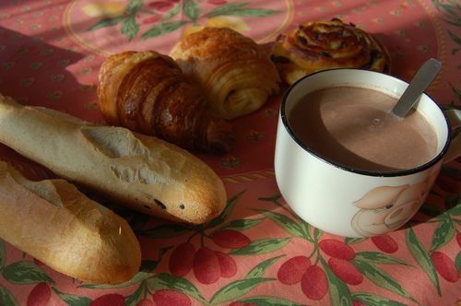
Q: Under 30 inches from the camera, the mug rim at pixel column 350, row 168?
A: yes
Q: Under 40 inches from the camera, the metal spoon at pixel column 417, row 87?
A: yes
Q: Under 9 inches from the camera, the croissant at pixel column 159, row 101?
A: no
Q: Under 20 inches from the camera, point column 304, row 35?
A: no
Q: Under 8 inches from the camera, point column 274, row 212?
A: no
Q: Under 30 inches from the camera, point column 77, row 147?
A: yes
